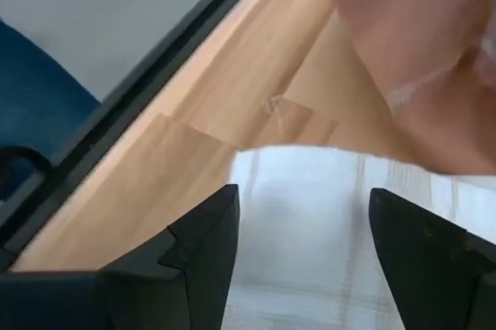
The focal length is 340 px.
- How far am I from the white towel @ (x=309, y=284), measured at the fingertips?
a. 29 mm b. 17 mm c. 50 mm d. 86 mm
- a
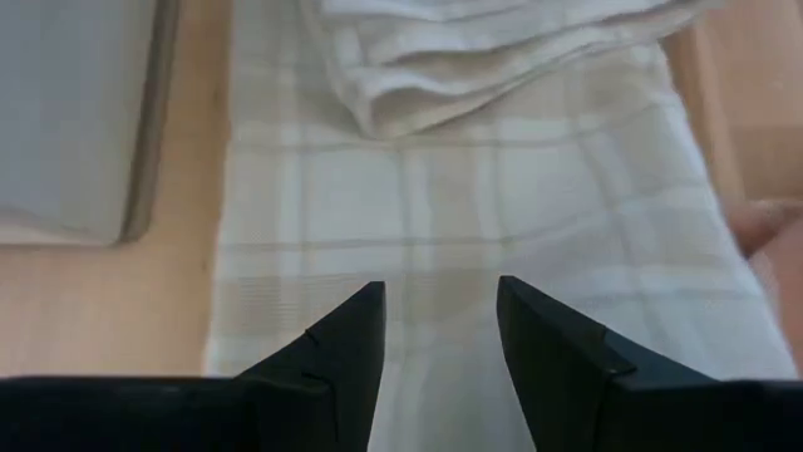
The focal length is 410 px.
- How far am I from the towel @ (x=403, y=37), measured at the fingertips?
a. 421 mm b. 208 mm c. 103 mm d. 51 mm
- c
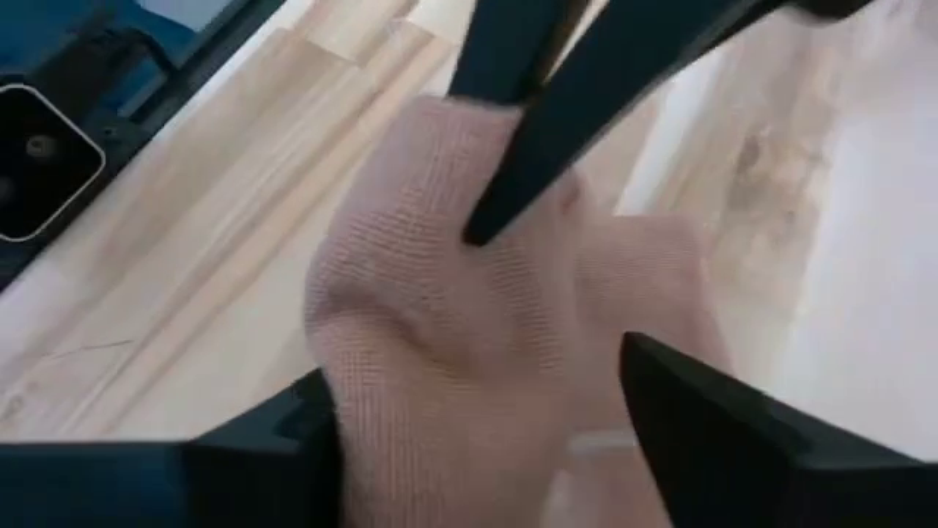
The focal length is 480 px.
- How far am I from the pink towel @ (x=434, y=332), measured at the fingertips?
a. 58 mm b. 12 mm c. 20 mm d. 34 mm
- d
